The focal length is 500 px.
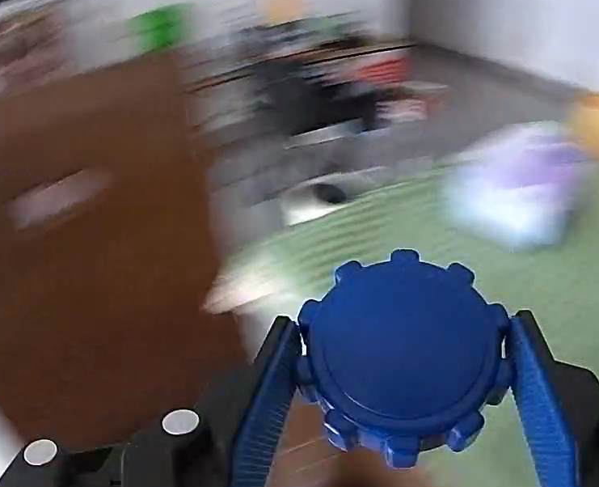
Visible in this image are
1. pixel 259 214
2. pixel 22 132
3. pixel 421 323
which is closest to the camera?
pixel 421 323

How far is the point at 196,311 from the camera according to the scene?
573 millimetres

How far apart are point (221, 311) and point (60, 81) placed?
314 mm

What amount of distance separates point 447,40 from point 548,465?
423.2 centimetres

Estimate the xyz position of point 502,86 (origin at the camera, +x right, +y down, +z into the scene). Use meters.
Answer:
(1.381, -1.081, 3.127)

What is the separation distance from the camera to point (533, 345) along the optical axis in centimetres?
9.7

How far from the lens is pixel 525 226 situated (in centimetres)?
42.6

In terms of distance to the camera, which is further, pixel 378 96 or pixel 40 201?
pixel 378 96

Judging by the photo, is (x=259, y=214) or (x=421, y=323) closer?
(x=421, y=323)

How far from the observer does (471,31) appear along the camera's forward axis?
3.51 m

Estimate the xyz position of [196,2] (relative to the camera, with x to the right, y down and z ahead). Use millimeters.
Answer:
(-538, -1134, 2180)

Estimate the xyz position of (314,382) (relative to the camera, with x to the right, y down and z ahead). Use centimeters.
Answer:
(0.3, 3.2, 11.2)

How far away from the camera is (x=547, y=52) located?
2983 mm

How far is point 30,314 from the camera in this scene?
1.563 ft

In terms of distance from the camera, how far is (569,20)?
272.3 cm

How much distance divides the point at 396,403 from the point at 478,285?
33.4 centimetres

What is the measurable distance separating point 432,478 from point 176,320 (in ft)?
1.21

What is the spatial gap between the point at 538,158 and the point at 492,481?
322 millimetres

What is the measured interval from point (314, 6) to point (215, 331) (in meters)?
2.35

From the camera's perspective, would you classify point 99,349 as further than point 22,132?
Yes

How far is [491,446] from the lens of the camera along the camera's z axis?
283 millimetres

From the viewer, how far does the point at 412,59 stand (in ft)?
12.26

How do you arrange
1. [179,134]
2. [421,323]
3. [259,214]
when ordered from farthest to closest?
[259,214]
[179,134]
[421,323]
